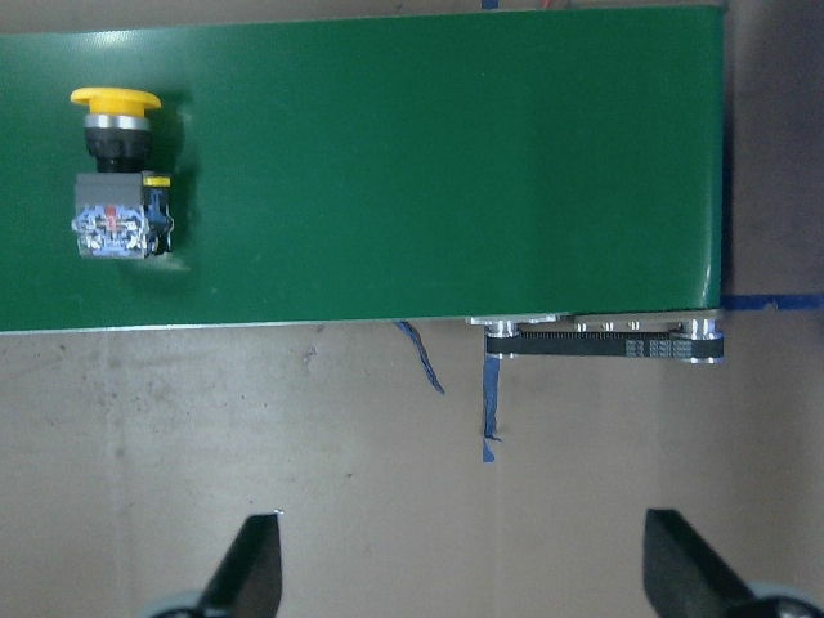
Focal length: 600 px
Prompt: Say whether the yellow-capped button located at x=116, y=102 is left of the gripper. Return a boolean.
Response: true

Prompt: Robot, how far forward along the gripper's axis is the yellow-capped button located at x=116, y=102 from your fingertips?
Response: 5.6 inches

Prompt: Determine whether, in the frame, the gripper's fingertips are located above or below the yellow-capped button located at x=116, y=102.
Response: below

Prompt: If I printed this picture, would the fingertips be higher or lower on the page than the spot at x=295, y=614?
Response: higher

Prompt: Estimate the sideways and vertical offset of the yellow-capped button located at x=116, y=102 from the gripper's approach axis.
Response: 6.1 inches left, then 5.6 inches up

